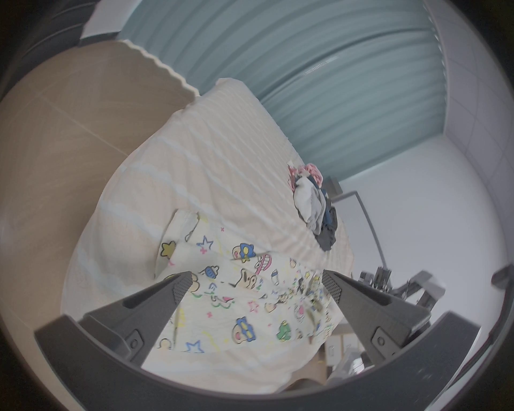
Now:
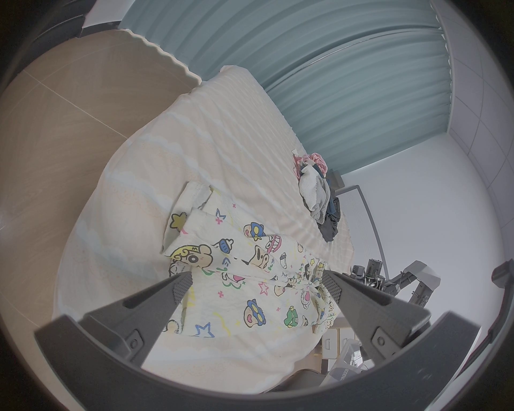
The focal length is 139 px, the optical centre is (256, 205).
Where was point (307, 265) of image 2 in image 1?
[301, 279]
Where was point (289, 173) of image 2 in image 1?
[283, 187]
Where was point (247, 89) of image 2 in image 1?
[240, 103]
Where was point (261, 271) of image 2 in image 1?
[249, 291]
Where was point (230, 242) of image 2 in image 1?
[215, 269]
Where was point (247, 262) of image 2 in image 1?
[234, 284]
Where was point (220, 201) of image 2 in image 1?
[208, 227]
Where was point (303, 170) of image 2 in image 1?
[297, 182]
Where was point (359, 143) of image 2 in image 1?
[355, 149]
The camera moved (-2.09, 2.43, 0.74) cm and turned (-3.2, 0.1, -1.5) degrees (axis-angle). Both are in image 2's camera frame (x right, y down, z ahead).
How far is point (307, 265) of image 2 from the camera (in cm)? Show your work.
Same point in image 1: (301, 279)
Lens distortion: too large to triangulate
Estimated depth ≈ 34.2 cm
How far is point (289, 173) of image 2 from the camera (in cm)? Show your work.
Same point in image 1: (283, 187)
Lens distortion: small
Corrected for the turn = (283, 187) rotated by (3.2, -0.1, 1.5) degrees = (284, 180)
Parallax in y = 180 − 173 = 7 px, too small to triangulate
Estimated depth ≈ 55.2 cm
